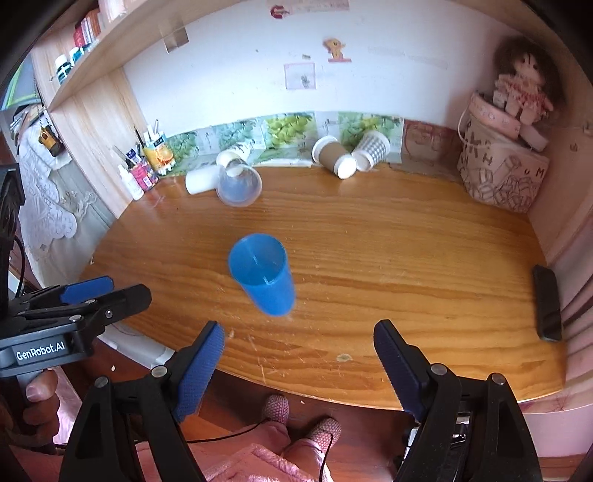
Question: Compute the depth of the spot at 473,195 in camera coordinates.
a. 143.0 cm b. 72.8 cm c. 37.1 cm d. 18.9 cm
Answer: c

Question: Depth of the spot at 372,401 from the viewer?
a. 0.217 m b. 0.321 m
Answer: a

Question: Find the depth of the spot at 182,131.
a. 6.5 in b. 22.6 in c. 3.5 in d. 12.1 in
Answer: b

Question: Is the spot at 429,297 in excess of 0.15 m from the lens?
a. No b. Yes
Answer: b

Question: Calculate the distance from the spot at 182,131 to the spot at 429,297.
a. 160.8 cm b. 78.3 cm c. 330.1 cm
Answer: b

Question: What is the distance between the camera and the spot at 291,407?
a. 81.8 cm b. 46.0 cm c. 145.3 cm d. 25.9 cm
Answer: a

